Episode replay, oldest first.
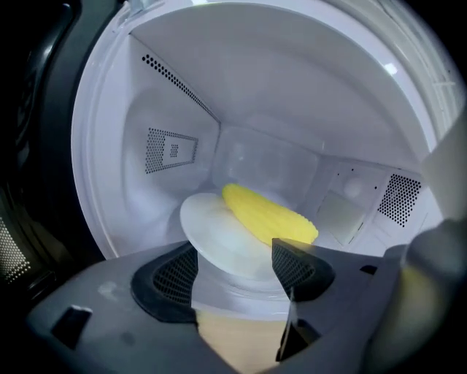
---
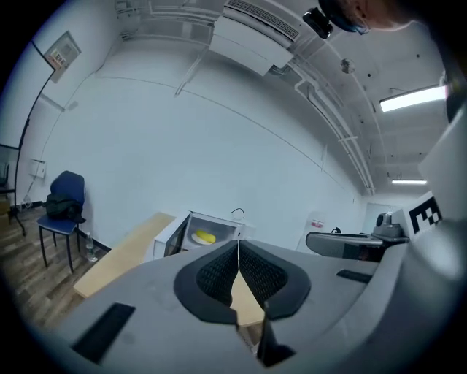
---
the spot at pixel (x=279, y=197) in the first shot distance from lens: 11.2 inches.
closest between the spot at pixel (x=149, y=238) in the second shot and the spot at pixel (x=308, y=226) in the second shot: The spot at pixel (x=149, y=238) in the second shot.
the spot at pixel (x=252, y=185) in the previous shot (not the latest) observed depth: 11.3 inches.
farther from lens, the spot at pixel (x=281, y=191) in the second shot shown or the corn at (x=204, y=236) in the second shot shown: The spot at pixel (x=281, y=191) in the second shot shown.
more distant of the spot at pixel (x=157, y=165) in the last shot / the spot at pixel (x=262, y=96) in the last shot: The spot at pixel (x=262, y=96) in the last shot.
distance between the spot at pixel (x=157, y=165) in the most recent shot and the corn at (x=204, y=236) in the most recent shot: 30.7 inches.
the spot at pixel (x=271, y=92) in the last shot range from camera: 51.5 inches.
